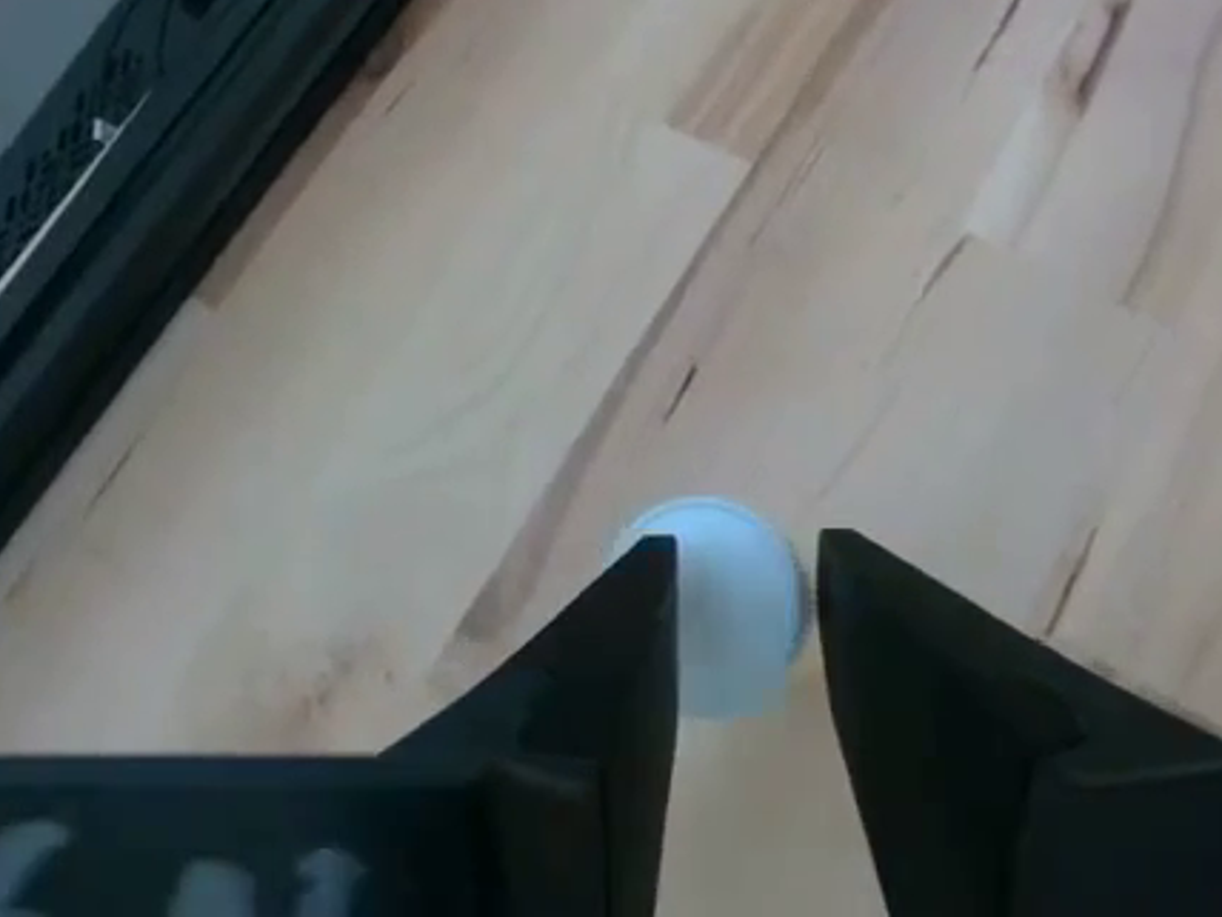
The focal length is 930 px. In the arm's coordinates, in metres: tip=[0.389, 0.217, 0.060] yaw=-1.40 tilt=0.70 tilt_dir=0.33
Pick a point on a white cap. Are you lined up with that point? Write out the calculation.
White cap: at (718, 612)
Where the gripper would land if lowered straight down: (742, 573)
Error right in the picture ≈ -0.004 m
Error up in the picture ≈ -0.004 m
Picture right, in the arm's axes = (cos(yaw), sin(yaw)) = (cos(-1.40), sin(-1.40)) = (0.170, -0.985)
Picture up, in the arm's axes = (-sin(yaw), cos(yaw)) = (0.985, 0.170)
Move = error right * picture right + error up * picture up = -0.004 * (0.170, -0.985) + (-0.004) * (0.985, 0.170) = (-0.005, 0.003) m
Goal = tip + move = (0.389, 0.217) + (-0.005, 0.003) = (0.384, 0.220) m
Distance to move = sqrt((-0.005)^2 + 0.003^2) = 0.006 m
Lined up (within 0.02 m)? 0.006 < 0.02, so yes
